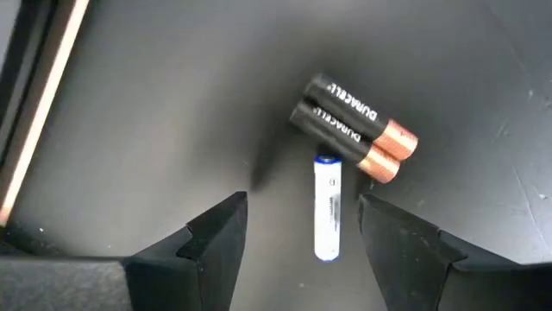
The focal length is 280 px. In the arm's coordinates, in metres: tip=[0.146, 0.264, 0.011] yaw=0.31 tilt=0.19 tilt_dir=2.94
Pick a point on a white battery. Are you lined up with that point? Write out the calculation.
White battery: pixel (327, 207)
Spot straight below the gripper: (305, 201)
Offset right in the image ≈ 0.009 m
Offset up in the image ≈ 0.001 m
Image right, in the arm's axes = (cos(yaw), sin(yaw)) = (cos(0.31), sin(0.31)) = (0.952, 0.305)
Image up, in the arm's axes = (-sin(yaw), cos(yaw)) = (-0.305, 0.952)
Move = offset right × image right + offset up × image up = 0.009 × (0.952, 0.305) + 0.001 × (-0.305, 0.952) = (0.008, 0.004) m
Target = tip + move = (0.146, 0.264) + (0.008, 0.004) = (0.154, 0.268) m
Distance to move = √(0.008² + 0.004²) = 0.009 m
Lined up (within 0.02 m)? 0.009 < 0.02, so yes
